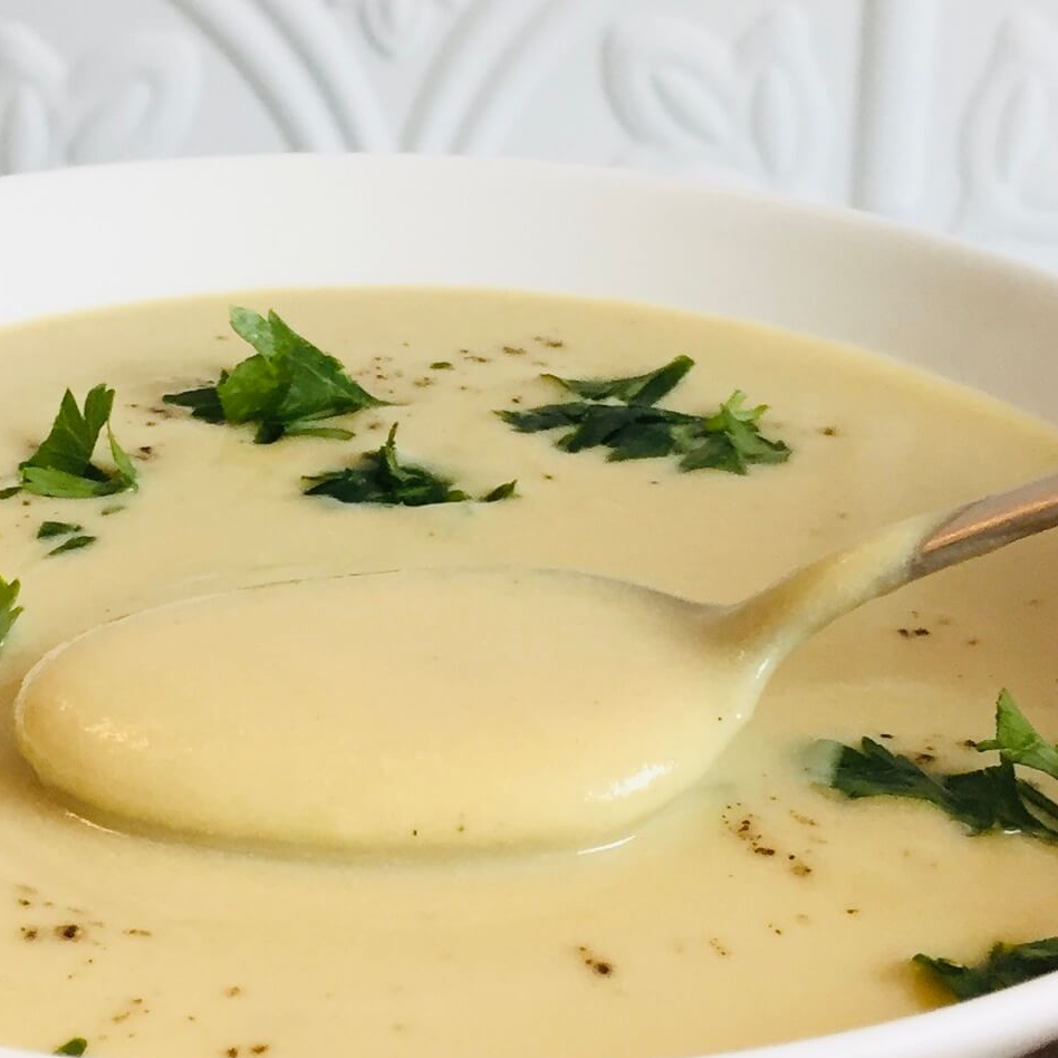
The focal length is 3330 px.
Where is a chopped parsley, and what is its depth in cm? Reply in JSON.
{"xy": [653, 423], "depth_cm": 34.4}
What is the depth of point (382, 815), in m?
0.28
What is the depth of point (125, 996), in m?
0.27
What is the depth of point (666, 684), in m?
0.29
